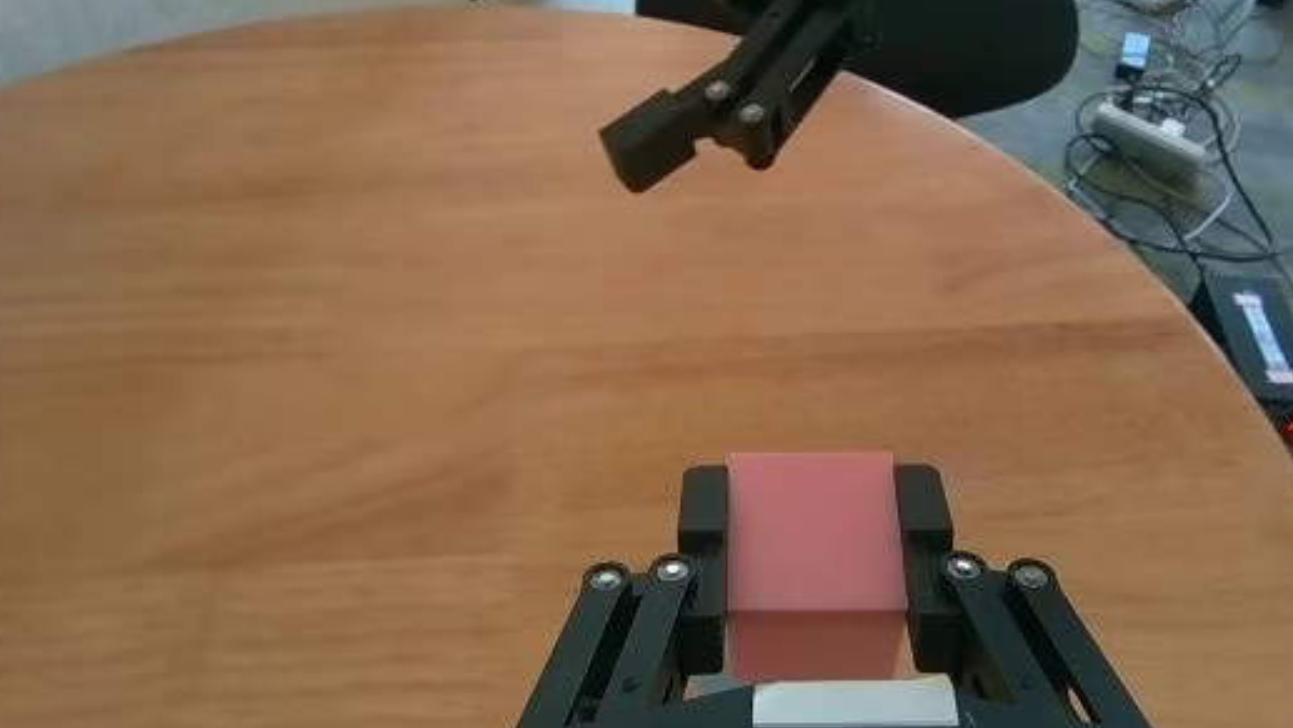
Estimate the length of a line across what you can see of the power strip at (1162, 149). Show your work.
Real size ≈ 18.6 cm
Edge pixels: (1094, 121), (1205, 167)
Apparent size = √((1205 - 1094)² + (167 - 121)²) = 120 px
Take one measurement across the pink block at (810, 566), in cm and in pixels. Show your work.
Real size ≈ 2.7 cm
Edge pixels: (729, 566), (901, 566)
Apparent size = 901 - 729 = 172 px
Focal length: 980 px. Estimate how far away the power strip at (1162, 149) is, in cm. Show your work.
Depth = focal length · real size / apparent size = 980 · 18.6 / 120 = 151.9 cm
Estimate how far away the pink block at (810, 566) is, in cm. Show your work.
Depth = focal length · real size / apparent size = 980 · 2.7 / 172 = 15.4 cm
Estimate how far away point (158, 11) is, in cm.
60.3
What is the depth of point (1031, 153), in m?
1.66
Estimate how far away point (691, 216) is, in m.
0.38
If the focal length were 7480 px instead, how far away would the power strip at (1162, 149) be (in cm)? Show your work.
Depth = focal length · real size / apparent size = 7480 · 18.6 / 120 = 1159.4 cm
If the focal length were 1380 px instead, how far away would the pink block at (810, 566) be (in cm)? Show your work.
Depth = focal length · real size / apparent size = 1380 · 2.7 / 172 = 21.7 cm
